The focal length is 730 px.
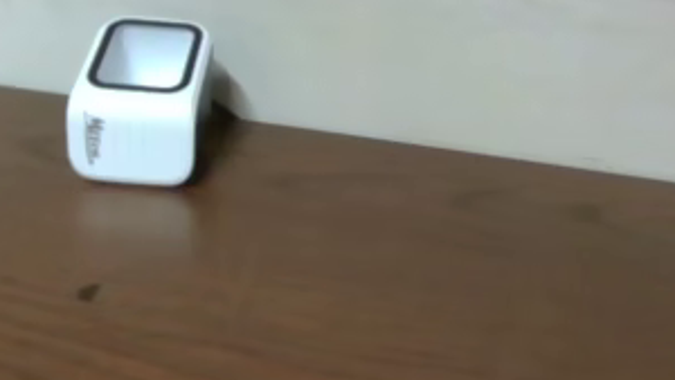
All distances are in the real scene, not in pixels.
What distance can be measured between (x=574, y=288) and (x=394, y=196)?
0.474 feet

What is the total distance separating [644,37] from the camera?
1.786ft

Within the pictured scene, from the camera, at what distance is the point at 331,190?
0.526 m

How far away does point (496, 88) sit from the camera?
0.581m

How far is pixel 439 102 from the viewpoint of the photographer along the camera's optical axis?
595 millimetres

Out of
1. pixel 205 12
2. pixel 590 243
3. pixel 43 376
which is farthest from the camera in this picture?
pixel 205 12

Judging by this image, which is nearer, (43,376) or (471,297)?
(43,376)

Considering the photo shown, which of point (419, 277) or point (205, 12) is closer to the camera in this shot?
point (419, 277)

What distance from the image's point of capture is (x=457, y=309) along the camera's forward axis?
408mm

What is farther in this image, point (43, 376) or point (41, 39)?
point (41, 39)

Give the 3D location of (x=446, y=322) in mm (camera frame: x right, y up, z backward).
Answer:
(60, -73, -397)

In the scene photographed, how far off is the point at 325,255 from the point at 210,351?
0.111m

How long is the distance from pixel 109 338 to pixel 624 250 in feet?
1.077

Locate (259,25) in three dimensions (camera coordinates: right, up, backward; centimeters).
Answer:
(-6.2, 13.1, -59.5)

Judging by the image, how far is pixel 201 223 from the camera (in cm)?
47.1

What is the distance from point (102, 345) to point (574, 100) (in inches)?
15.70

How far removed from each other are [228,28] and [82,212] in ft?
0.688

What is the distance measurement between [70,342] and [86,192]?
161mm

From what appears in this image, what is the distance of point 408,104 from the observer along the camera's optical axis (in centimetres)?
60.0

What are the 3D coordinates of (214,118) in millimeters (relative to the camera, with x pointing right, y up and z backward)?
(-104, 60, -626)

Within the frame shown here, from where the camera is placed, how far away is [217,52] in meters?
0.612

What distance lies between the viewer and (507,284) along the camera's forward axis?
0.435 m

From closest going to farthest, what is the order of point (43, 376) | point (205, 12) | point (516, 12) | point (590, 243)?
1. point (43, 376)
2. point (590, 243)
3. point (516, 12)
4. point (205, 12)
